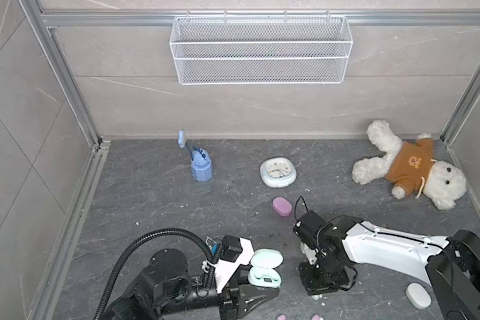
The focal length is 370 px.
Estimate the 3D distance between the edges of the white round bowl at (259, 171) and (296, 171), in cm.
11.1
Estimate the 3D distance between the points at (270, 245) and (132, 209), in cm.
41.0
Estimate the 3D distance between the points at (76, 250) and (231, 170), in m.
0.482
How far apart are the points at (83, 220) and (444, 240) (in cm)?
91.8
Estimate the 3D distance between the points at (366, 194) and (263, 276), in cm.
56.9
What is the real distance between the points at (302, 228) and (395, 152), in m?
0.486
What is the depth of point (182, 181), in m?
1.120
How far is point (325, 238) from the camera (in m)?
0.693
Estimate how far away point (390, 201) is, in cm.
107.5
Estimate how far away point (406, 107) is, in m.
1.185
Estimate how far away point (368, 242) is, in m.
0.617
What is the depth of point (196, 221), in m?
1.030
